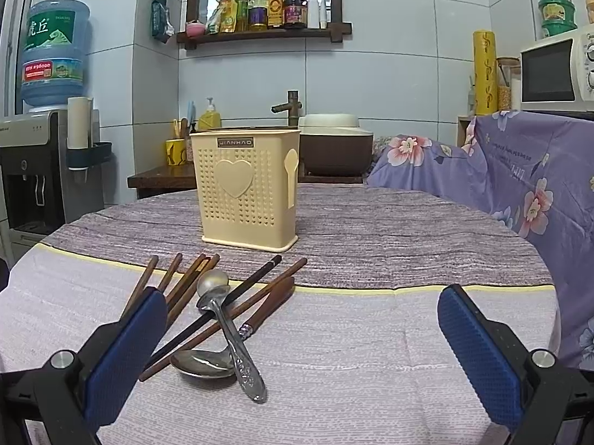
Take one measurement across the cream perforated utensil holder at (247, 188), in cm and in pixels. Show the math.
Real size ≈ 13.8 cm
Edges: (197, 190), (296, 190)
Size in the image = 296 - 197 = 99 px
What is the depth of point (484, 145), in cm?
111.1
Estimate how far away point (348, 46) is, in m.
1.365
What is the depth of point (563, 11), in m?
0.741
